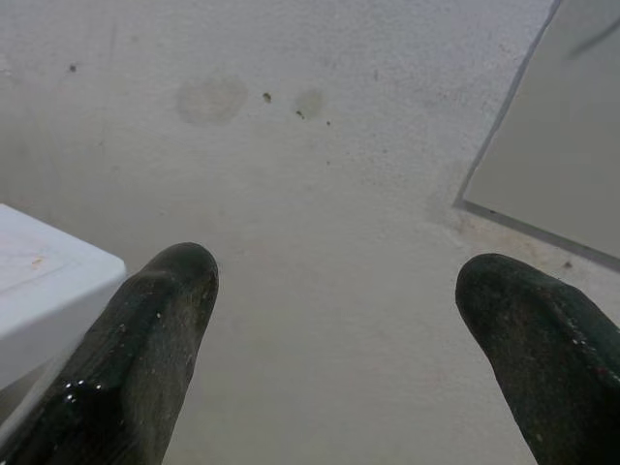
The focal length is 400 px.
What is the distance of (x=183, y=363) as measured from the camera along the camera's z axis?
80 mm

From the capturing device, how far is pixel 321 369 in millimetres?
402

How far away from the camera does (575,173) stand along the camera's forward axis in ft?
0.888

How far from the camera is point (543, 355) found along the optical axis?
2.75 inches

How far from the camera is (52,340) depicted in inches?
10.64

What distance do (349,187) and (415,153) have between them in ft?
0.201

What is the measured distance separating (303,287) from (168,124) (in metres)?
0.209

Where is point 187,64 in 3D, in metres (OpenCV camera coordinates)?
(-0.118, -0.153, 0.362)

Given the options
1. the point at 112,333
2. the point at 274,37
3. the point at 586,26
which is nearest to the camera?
the point at 112,333

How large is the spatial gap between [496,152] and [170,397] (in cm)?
28.0

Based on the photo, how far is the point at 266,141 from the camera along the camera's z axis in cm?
35.3

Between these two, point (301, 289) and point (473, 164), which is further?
point (301, 289)

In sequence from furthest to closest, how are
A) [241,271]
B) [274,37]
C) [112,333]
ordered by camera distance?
[241,271] > [274,37] > [112,333]

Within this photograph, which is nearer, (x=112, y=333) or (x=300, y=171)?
(x=112, y=333)

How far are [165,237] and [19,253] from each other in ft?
0.456

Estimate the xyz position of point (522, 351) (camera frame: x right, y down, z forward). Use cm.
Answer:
(4.1, 2.4, 7.6)

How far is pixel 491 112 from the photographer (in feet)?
0.924

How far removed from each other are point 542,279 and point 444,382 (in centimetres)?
31.4

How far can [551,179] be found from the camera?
0.909ft

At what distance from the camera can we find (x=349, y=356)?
1.263ft

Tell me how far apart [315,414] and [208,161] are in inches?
11.35

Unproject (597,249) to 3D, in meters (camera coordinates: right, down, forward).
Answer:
(0.201, 0.014, 0.279)

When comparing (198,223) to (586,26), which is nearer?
(586,26)
